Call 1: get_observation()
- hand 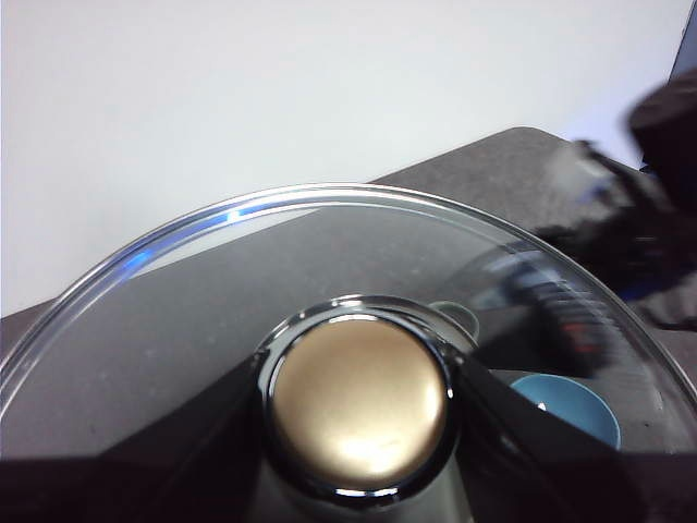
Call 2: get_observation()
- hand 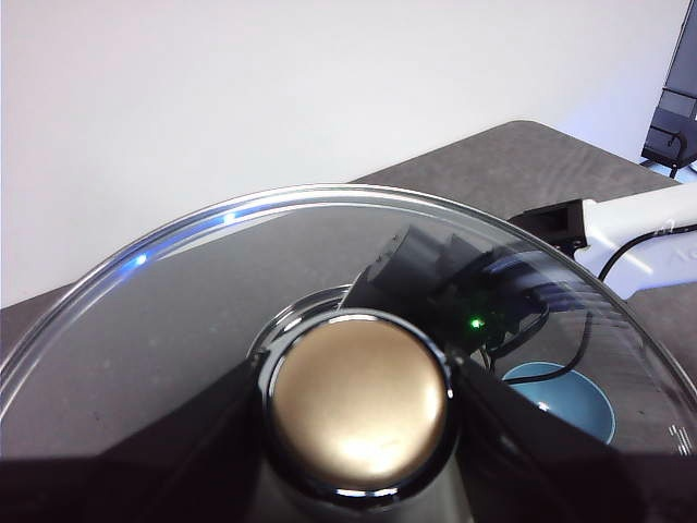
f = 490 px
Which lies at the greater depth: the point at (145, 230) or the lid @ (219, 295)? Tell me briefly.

The point at (145, 230).

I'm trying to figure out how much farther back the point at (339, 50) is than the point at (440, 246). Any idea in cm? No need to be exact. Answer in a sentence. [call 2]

My estimate is 66 centimetres.

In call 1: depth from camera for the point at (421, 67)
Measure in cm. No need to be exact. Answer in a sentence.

The point at (421, 67) sits about 95 centimetres away.

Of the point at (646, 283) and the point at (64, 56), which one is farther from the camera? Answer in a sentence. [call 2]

The more distant is the point at (64, 56).

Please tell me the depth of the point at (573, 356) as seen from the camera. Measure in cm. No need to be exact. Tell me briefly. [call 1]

Close to 19 centimetres.

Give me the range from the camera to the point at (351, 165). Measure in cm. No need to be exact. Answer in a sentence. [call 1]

The depth is 99 centimetres.

